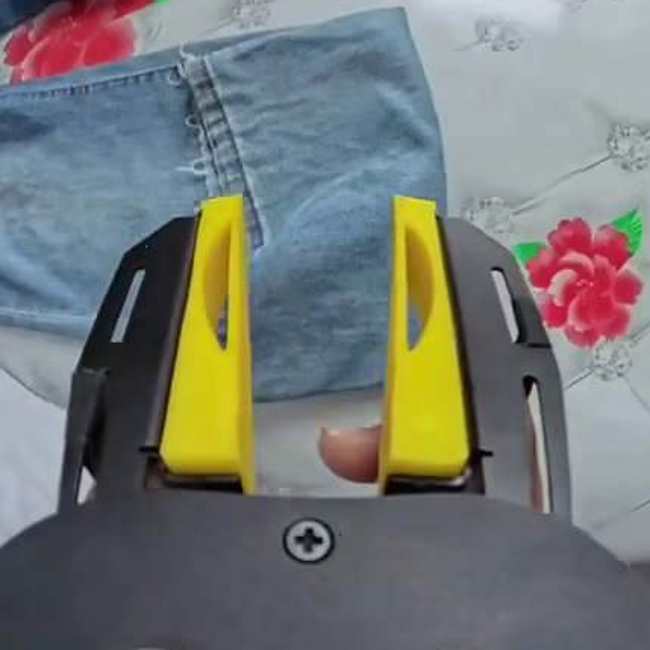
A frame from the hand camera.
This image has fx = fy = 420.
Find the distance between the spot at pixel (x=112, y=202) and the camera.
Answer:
280 mm
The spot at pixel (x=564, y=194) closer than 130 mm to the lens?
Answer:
no
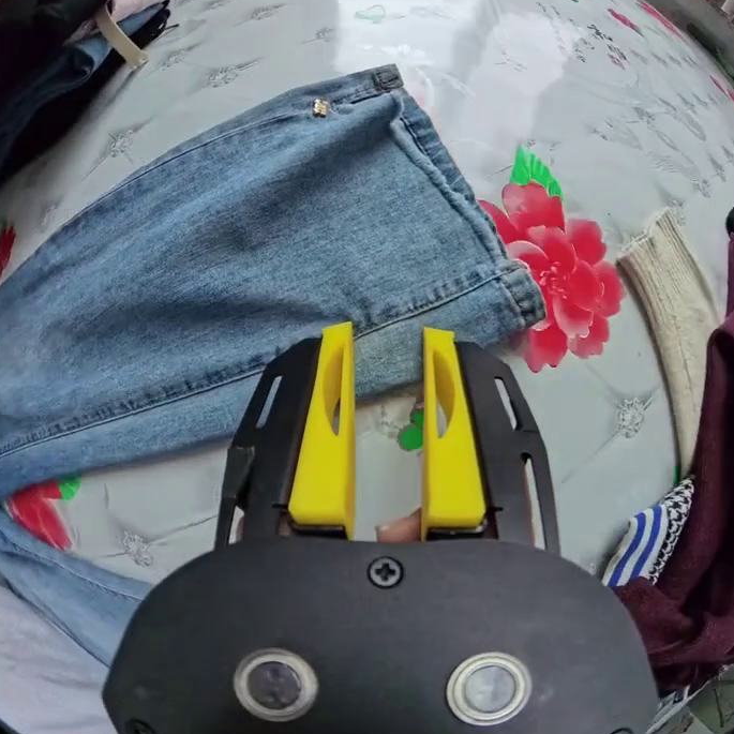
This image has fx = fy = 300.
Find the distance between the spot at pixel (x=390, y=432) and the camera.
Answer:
183 mm
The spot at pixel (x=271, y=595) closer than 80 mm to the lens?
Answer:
yes
